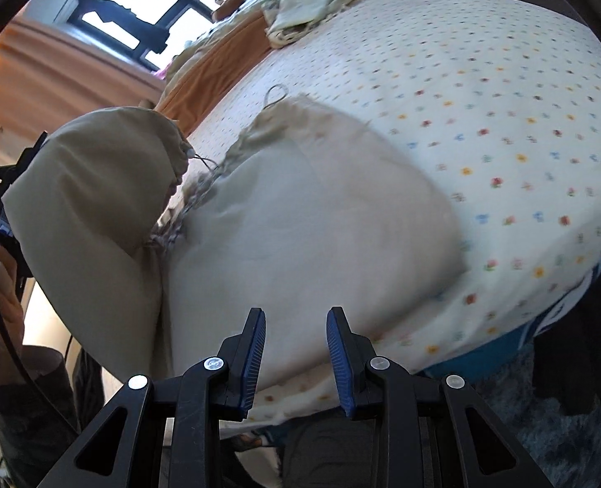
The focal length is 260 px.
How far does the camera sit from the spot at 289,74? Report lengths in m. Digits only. 0.45
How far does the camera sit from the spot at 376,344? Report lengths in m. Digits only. 0.15
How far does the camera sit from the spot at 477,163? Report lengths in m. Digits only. 0.14
